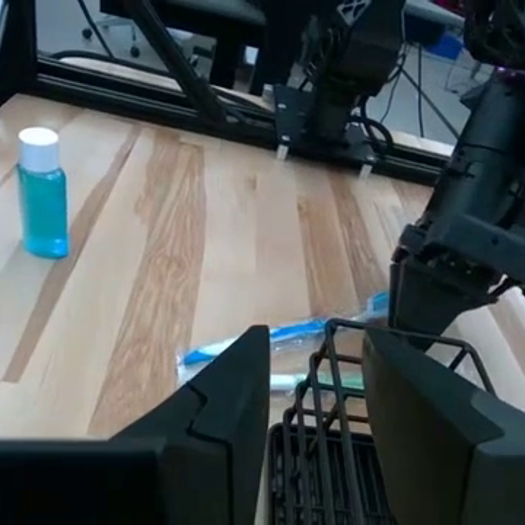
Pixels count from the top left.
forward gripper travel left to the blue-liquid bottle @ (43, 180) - 21 centimeters
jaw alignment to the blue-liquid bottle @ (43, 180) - 16 centimeters left, then 0 centimeters up
